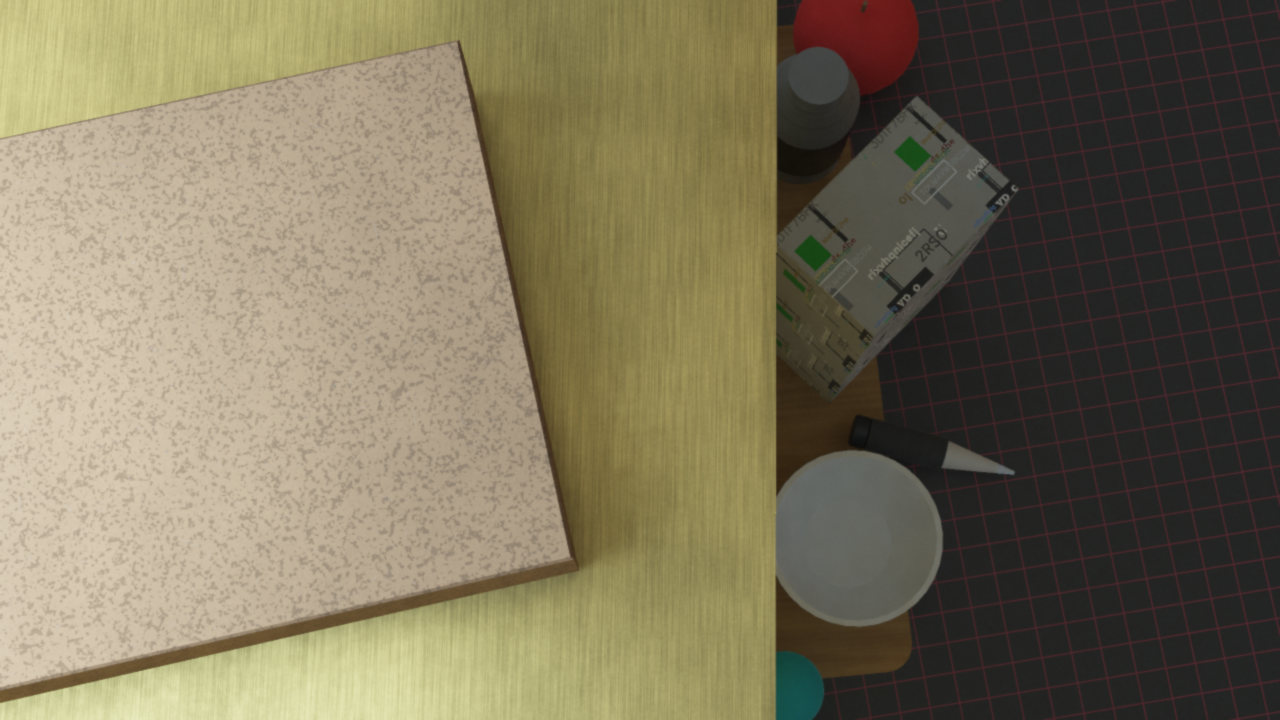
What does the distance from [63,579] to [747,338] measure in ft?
0.65

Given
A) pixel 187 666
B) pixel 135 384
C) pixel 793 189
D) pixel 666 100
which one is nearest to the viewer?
pixel 135 384

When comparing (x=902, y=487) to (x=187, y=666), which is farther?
(x=902, y=487)

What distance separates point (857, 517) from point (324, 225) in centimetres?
51.6

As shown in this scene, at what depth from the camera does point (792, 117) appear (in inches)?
34.69

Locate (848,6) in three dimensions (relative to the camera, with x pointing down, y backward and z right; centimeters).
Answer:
(-18.6, -91.6, 11.0)

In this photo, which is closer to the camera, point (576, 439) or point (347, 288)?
point (347, 288)

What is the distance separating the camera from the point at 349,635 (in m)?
0.48

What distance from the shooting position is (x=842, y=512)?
0.92 m

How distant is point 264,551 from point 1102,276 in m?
0.62

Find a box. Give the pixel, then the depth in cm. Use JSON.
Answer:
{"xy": [880, 245], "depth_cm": 76.8}

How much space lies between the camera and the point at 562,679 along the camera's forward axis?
1.586 ft

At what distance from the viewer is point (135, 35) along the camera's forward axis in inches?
20.42

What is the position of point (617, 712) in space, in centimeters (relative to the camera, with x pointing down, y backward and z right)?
(9.8, -48.2, -0.6)

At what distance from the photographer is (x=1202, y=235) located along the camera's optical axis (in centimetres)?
95.7

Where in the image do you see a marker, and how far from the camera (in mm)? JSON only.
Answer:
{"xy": [917, 447], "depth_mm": 917}

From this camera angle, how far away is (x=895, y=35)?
3.012 feet

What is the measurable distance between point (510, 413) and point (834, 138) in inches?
18.72

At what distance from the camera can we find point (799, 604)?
88.2cm
